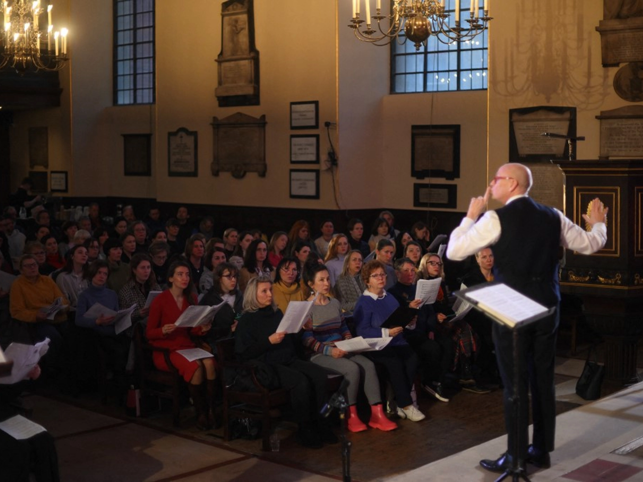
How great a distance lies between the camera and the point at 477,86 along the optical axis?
13257mm

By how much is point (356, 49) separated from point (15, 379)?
981 centimetres

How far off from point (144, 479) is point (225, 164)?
9997 mm

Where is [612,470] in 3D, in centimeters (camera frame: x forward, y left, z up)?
(473, -149, -117)

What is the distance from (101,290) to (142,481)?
8.21ft

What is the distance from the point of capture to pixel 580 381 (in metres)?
7.32

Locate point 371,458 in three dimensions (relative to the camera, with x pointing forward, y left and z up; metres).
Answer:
(6.14, -0.33, -1.44)

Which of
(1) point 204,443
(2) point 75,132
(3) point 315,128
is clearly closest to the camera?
(1) point 204,443

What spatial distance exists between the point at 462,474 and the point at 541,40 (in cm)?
717

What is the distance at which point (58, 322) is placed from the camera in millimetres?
7915

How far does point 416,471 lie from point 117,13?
15.2 meters

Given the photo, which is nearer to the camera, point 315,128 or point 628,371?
point 628,371

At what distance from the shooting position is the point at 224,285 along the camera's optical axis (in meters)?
7.54

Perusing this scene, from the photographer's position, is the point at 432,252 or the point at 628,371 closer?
the point at 628,371

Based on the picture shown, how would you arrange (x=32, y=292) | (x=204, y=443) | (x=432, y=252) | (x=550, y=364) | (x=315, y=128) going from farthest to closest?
(x=315, y=128) → (x=432, y=252) → (x=32, y=292) → (x=204, y=443) → (x=550, y=364)

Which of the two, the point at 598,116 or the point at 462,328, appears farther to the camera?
the point at 598,116

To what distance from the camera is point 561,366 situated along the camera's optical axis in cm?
869

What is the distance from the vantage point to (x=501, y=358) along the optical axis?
4.57m

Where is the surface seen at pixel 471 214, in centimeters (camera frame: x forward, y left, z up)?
(434, -70, 12)

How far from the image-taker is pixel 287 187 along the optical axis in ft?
47.3

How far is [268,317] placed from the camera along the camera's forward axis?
6.64 m

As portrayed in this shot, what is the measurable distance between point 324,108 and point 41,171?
7.45 metres

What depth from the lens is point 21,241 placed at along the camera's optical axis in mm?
11856
